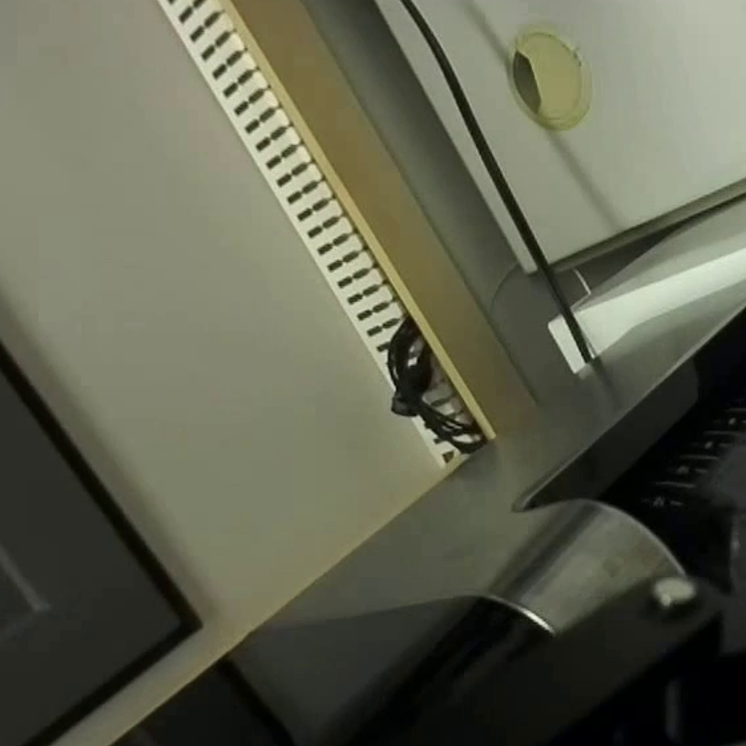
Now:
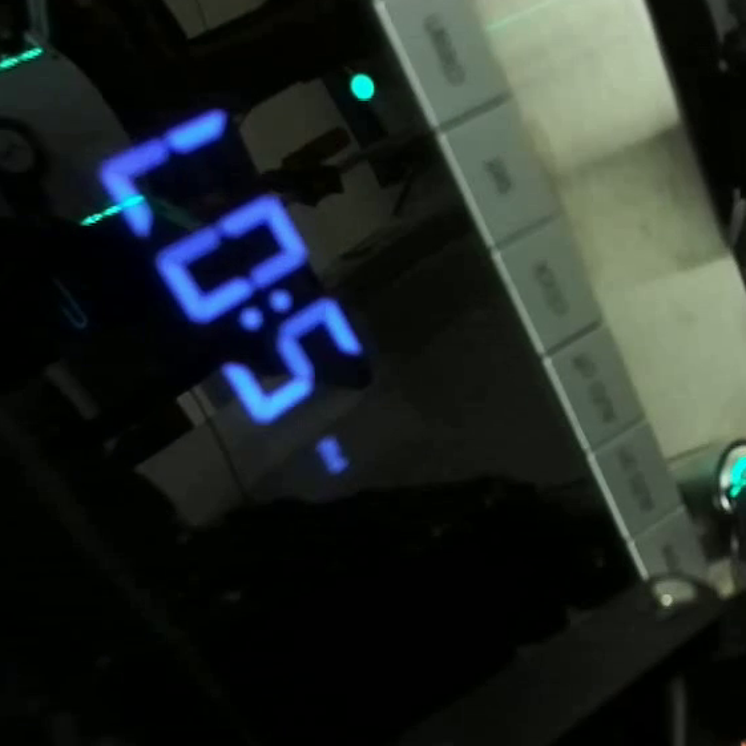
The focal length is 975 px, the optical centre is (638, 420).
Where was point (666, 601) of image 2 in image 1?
on the gripper
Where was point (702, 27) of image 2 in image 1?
out of view
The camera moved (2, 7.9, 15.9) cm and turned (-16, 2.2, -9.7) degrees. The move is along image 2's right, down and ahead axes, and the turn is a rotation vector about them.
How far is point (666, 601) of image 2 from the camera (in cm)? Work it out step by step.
Same point in image 1: it moves with the camera, so can't triangulate
Estimated depth ≈ 11.8 cm
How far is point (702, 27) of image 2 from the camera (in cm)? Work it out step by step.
Same point in image 1: out of view, so can't triangulate
Estimated depth ≈ 18.4 cm
